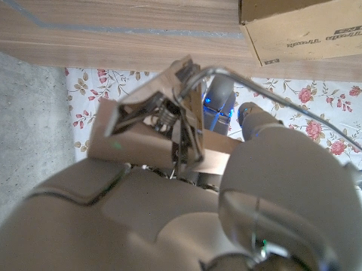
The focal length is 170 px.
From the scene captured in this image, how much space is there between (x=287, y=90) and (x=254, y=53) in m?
0.45

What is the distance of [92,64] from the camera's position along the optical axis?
542 mm

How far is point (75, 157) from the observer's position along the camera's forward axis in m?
0.64

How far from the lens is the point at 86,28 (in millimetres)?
333

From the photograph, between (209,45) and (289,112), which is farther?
(289,112)

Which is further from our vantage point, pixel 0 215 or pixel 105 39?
pixel 0 215

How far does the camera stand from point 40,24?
33.1 centimetres

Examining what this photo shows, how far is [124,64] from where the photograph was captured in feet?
1.72

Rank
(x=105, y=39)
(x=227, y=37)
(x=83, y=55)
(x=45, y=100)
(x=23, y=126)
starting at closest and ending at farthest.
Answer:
(x=227, y=37)
(x=105, y=39)
(x=83, y=55)
(x=23, y=126)
(x=45, y=100)

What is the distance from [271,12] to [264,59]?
0.11 m

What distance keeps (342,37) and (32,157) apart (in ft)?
2.61

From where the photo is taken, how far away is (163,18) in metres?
0.28

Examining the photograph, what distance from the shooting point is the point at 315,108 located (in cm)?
58.0

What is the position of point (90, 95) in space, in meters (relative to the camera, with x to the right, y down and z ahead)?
(-0.319, -0.132, 0.621)

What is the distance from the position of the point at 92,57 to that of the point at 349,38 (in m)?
0.53

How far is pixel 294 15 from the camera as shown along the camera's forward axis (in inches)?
5.88

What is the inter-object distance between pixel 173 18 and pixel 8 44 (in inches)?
16.43

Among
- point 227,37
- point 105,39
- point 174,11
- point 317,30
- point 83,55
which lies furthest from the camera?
point 83,55

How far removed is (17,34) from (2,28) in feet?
0.08

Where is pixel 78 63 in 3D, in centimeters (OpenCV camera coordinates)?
(-31.5, -20.4, 54.3)

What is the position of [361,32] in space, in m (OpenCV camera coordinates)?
(0.190, -0.100, 0.170)

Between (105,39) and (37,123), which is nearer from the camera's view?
(105,39)

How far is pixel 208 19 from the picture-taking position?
27.9 cm
